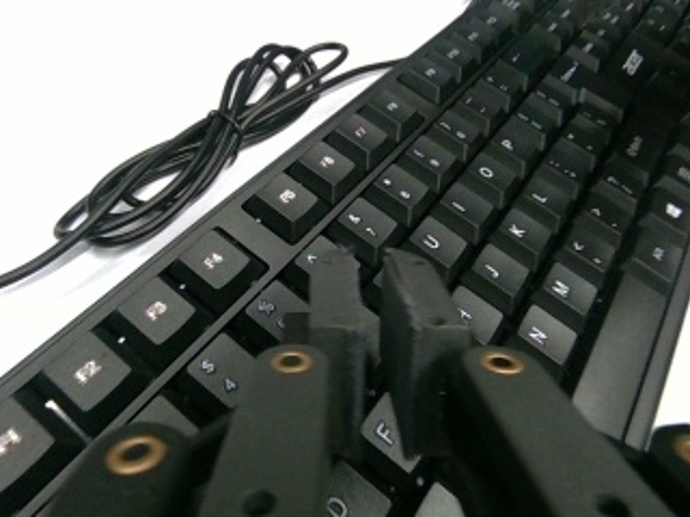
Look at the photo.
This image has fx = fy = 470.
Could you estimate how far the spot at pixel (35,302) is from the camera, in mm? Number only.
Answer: 125
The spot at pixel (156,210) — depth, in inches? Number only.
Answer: 5.5
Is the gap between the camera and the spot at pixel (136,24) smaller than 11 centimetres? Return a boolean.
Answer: false
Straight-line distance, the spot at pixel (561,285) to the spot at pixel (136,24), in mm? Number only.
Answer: 201
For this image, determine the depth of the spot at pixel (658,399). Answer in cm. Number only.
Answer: 13.0
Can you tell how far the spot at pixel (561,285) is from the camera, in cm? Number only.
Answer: 13.8
